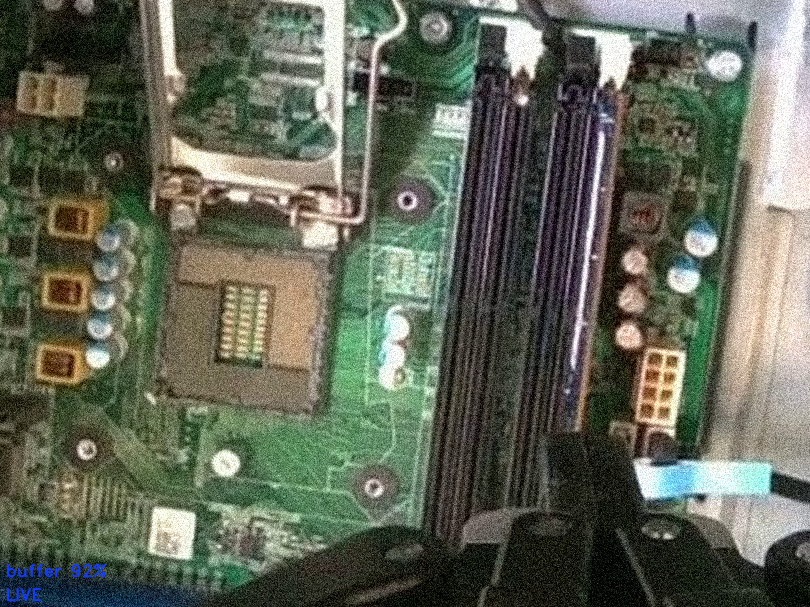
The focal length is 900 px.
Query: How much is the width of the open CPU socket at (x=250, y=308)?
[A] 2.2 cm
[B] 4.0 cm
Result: [B]
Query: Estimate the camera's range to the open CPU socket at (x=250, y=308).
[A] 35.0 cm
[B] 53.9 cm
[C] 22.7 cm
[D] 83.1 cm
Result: [C]
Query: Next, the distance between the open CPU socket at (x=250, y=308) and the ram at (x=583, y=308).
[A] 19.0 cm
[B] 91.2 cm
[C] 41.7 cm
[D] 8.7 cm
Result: [D]
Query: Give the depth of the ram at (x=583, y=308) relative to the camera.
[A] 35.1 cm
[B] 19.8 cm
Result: [B]
